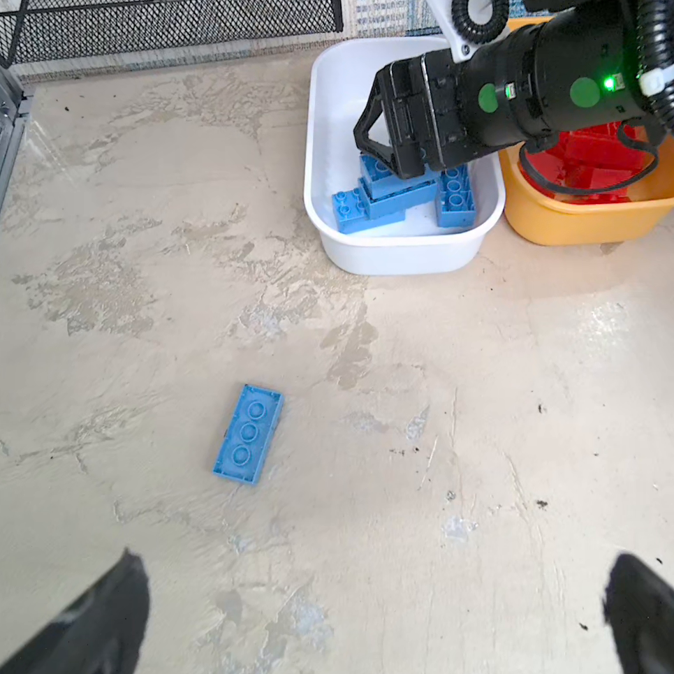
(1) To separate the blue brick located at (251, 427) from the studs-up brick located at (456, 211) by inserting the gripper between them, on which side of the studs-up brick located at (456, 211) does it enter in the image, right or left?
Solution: Left.
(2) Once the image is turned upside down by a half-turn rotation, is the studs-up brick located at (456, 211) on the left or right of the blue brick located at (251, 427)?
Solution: Left.
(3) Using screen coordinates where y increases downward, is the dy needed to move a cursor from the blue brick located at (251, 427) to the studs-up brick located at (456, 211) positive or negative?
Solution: Negative.
